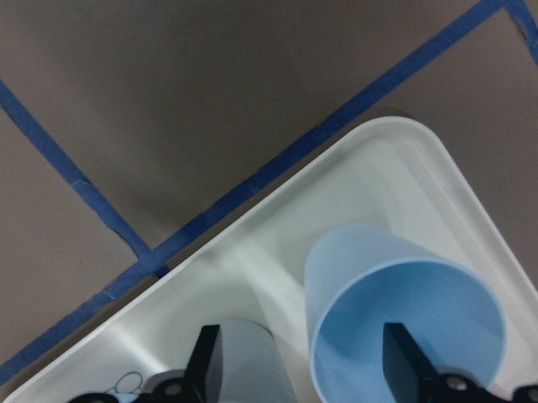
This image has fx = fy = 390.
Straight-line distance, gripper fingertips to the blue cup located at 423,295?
0.075 meters.
